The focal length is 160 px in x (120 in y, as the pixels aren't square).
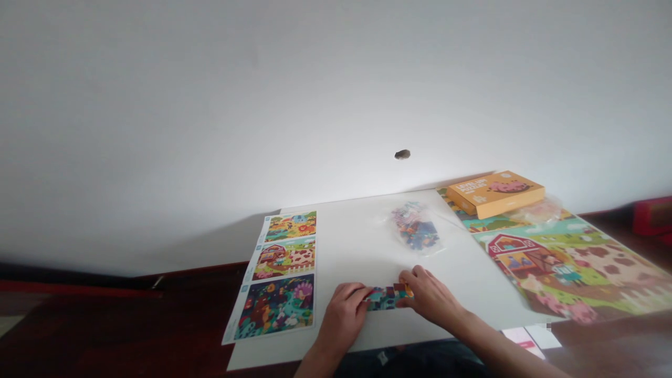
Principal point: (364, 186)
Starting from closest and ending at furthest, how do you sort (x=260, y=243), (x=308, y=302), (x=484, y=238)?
(x=308, y=302), (x=484, y=238), (x=260, y=243)

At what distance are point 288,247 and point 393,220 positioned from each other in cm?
31.5

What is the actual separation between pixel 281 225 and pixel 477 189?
24.63 inches

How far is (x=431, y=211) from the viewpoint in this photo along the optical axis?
0.496 metres

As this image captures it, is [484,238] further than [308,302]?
Yes

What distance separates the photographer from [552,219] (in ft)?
1.374

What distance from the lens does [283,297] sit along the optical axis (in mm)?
366

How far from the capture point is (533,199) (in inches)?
18.23

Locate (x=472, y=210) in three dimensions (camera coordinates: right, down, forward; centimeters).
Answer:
(30.7, 8.9, 46.4)

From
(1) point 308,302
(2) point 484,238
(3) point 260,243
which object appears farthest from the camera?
(3) point 260,243

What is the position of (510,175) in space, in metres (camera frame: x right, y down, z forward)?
(0.464, -0.046, 0.518)

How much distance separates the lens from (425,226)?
0.450 metres

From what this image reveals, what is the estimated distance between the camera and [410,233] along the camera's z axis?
17.54 inches

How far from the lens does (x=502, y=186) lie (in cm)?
48.4

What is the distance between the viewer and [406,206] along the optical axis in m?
0.504

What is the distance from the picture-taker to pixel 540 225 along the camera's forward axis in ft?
1.453

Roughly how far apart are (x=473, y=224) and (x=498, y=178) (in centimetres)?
21.3

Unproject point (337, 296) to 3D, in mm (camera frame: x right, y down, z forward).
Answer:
(-51, 278, 311)

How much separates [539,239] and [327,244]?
55.5 cm

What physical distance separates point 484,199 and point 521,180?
0.521 feet

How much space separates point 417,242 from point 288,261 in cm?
34.6

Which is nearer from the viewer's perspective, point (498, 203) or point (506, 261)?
point (506, 261)
